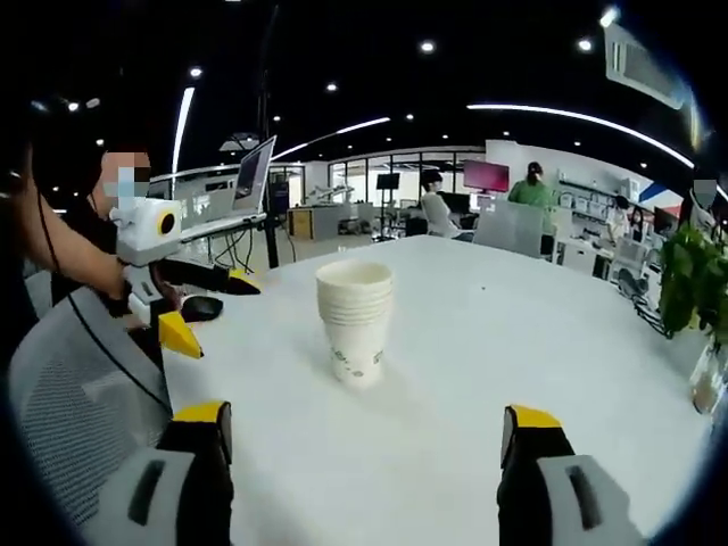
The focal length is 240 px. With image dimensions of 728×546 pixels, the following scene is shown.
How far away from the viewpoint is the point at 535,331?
33.2 cm

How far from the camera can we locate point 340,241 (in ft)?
15.219

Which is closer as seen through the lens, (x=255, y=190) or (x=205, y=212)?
(x=255, y=190)

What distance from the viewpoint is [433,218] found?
7.311 feet

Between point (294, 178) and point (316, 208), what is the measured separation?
4.625 ft

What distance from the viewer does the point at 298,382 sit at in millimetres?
246

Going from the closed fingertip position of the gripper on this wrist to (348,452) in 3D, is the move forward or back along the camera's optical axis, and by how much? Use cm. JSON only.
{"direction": "forward", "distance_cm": 4.1}

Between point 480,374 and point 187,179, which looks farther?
point 187,179

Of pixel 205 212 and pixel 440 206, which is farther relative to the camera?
pixel 205 212

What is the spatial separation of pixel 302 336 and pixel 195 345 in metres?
0.183

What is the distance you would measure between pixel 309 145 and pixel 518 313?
6015 mm

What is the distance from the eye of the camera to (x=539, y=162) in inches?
128.73

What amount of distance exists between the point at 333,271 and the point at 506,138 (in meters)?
5.481

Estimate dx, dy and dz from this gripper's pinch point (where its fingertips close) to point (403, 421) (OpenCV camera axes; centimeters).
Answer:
(2.4, 6.5, 7.1)

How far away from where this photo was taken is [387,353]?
11.84 inches

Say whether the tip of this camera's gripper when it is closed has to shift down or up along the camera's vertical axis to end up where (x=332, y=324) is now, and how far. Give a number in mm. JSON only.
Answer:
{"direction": "up", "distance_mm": 26}

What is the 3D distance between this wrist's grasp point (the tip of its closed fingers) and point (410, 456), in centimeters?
9.1

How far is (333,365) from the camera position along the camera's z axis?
0.827 ft

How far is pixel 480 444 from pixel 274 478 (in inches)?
6.95

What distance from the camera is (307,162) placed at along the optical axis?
17.100 feet

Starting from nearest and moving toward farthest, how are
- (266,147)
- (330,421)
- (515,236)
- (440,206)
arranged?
(330,421) → (266,147) → (515,236) → (440,206)

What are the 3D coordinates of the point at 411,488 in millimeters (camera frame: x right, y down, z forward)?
(34, 148, 133)

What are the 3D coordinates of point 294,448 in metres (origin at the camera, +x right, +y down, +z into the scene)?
(-0.061, 0.134, 0.167)

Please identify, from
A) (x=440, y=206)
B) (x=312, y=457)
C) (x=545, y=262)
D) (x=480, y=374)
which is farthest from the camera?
(x=440, y=206)

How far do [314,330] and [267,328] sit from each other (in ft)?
0.258

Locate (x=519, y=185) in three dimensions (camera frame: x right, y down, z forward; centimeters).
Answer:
(153.5, -106.4, 186.5)

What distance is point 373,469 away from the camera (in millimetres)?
152
